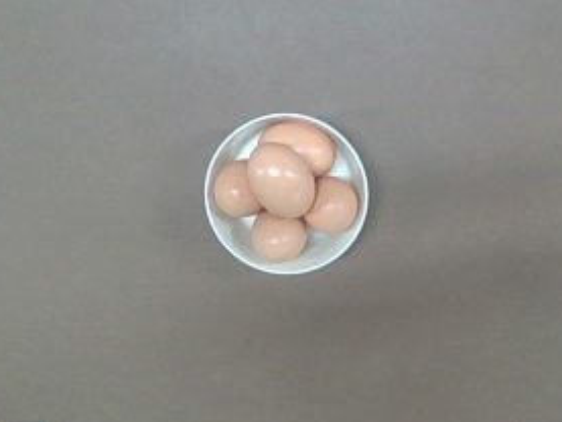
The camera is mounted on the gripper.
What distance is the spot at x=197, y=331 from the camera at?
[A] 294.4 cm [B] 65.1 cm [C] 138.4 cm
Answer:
[B] 65.1 cm
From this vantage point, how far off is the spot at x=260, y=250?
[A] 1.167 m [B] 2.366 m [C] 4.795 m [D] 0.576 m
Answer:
[D] 0.576 m
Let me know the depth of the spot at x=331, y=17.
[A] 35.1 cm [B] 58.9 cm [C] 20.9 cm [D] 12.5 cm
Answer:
[B] 58.9 cm
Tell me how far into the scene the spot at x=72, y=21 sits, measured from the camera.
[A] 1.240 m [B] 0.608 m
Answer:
[B] 0.608 m
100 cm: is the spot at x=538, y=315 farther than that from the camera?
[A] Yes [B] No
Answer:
[B] No
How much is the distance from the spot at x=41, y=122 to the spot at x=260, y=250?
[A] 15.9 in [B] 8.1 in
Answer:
[B] 8.1 in
